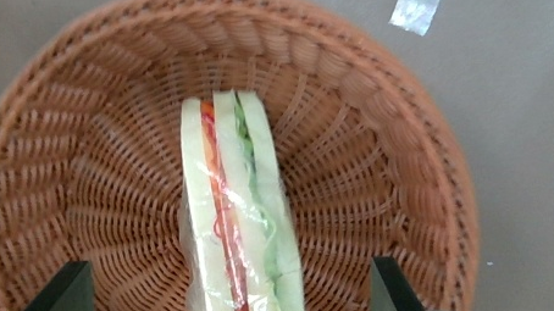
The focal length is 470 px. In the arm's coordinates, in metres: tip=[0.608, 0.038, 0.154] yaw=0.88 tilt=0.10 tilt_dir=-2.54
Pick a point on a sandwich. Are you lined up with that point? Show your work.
Sandwich: pixel (236, 231)
Where the gripper would land: (256, 165)
Offset right in the image ~ -0.008 m
Offset up in the image ~ -0.026 m
Image right, in the arm's axes = (cos(yaw), sin(yaw)) = (cos(0.88), sin(0.88)) = (0.637, 0.771)
Image up, in the arm's axes = (-sin(yaw), cos(yaw)) = (-0.771, 0.637)
Move = offset right * image right + offset up * image up = -0.008 * (0.637, 0.771) + (-0.026) * (-0.771, 0.637) = (0.015, -0.023) m
Target = tip + move = (0.608, 0.038) + (0.015, -0.023) = (0.623, 0.015) m
Length of the move = sqrt(0.015**2 + (-0.023)**2) = 0.027 m
Lined up (within 0.02 m)? 0.027 >= 0.02, so no
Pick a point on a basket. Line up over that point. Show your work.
Basket: pixel (90, 159)
Where the gripper would land: (256, 165)
Offset right in the image ~ -0.118 m
Offset up in the image ~ -0.013 m
Image right, in the arm's axes = (cos(yaw), sin(yaw)) = (cos(0.88), sin(0.88)) = (0.637, 0.771)
Image up, in the arm's axes = (-sin(yaw), cos(yaw)) = (-0.771, 0.637)
Move = offset right * image right + offset up * image up = -0.118 * (0.637, 0.771) + (-0.013) * (-0.771, 0.637) = (-0.065, -0.099) m
Target = tip + move = (0.608, 0.038) + (-0.065, -0.099) = (0.543, -0.061) m
Length of the move = sqrt((-0.065)**2 + (-0.099)**2) = 0.118 m
Lined up before the move (within 0.02 m)? 0.118 >= 0.02, so no
